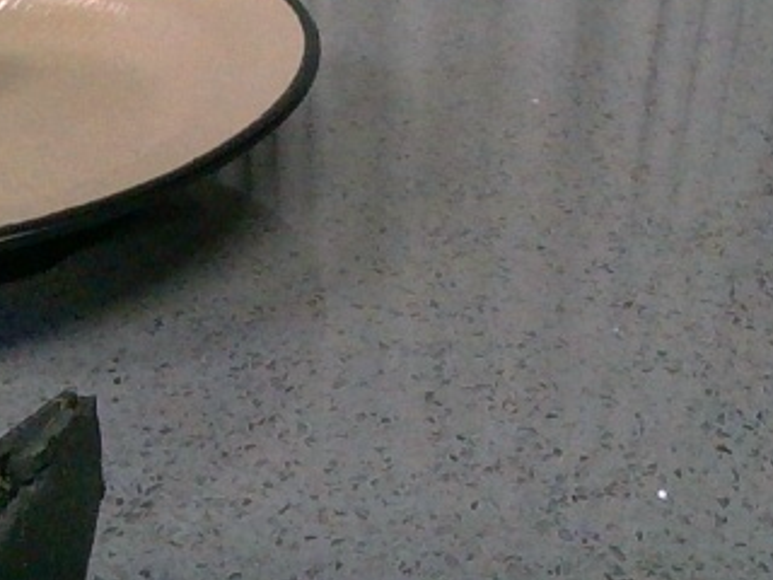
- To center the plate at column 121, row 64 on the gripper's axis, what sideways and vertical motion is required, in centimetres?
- Left 10.0 centimetres, down 5.3 centimetres
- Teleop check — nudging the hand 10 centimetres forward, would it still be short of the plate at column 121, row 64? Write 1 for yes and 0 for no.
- 1
